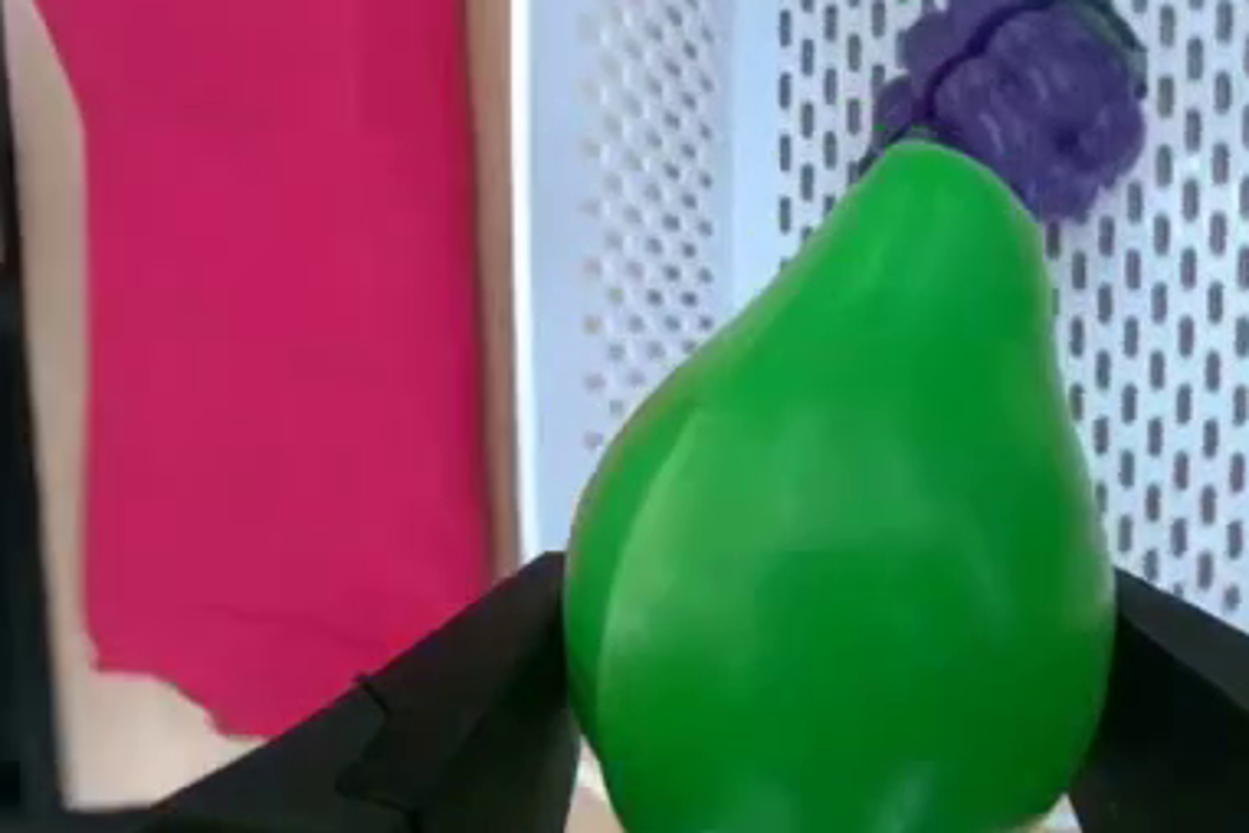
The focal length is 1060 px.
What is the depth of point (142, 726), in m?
0.343
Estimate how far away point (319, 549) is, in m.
0.295
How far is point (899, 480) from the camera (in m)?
0.071
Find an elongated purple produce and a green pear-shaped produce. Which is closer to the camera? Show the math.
Elongated purple produce: at (1017, 90), depth ≈ 19.3 cm
Green pear-shaped produce: at (844, 618), depth ≈ 7.1 cm
Depths: 7.1 < 19.3
Closer to the camera: green pear-shaped produce
